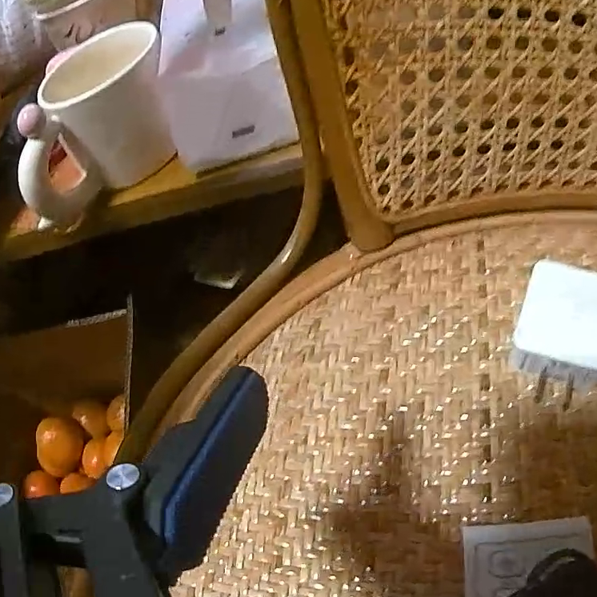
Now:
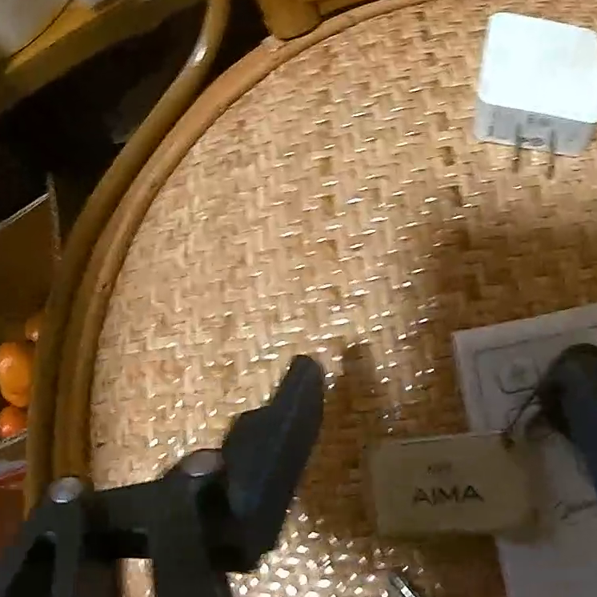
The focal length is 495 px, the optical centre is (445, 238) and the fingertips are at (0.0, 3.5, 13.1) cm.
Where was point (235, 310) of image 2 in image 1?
[293, 476]
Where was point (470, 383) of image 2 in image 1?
[469, 566]
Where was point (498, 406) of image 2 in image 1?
[487, 586]
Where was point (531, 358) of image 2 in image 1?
[520, 553]
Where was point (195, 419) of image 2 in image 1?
[245, 551]
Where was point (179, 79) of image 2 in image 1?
[269, 270]
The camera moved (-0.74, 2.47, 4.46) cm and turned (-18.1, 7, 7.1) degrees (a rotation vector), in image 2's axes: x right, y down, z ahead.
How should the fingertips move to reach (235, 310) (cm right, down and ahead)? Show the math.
Same point in image 1: (293, 476)
Lens distortion: significant, but it mostly cancels in the depth
Corrected for the turn = (293, 476) rotated by (18.1, -7, -7.1) degrees = (263, 329)
Shift in x = 263 - 235 = 28 px
Pixels from centre = 263 - 445 = -182 px
Depth = (focal length * move right - pixels from centre * move ahead) / shift = (495 * (-0.74) - (-182) * 4.46) / 28 = (-366.3 - (-811.72)) / 28 = 445.42 / 28 = 15.9 cm
Right of the camera ~ -7.2 cm
Down from the camera ~ 2.5 cm
Offset = (right, down, depth) - fingertips = (-7.2, 2.5, 15.9) - (0.0, 3.5, 13.1) = (-7.2, -1.0, 2.8) cm
Between the fingers? no
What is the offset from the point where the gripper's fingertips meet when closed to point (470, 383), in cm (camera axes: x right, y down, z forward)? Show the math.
Same point in image 1: (469, 566)
Lens distortion: too large to triangulate
Depth ~ 14.0 cm
Right of the camera = (x - centre x) * depth / focal length = (470 - 445) * 14.0 / 495 = 0.7 cm
Down from the camera = (y - centre y) * depth / focal length = (383 - 238) * 14.0 / 495 = 4.1 cm
Offset = (right, down, depth) - fingertips = (0.7, 4.1, 14.0) - (0.0, 3.5, 13.1) = (0.7, 0.6, 0.9) cm
Between the fingers? maybe
